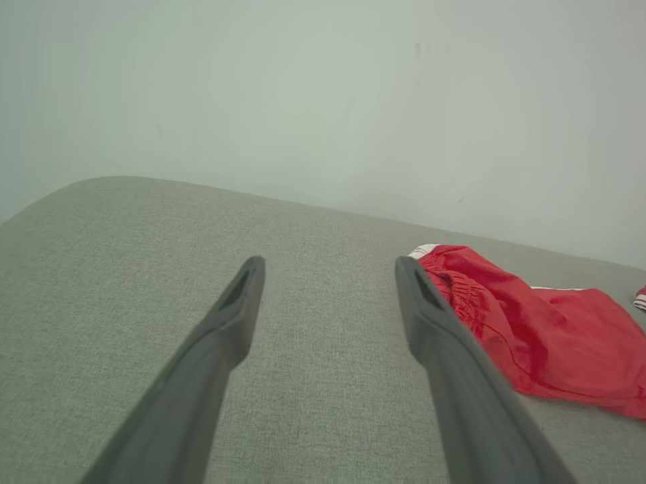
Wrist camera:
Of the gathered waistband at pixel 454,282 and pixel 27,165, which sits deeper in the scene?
pixel 27,165

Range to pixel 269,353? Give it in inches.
approximately 9.6 inches

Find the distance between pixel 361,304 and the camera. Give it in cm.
approximately 30.1 centimeters

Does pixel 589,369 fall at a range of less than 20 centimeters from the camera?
no

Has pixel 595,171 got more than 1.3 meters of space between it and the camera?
no

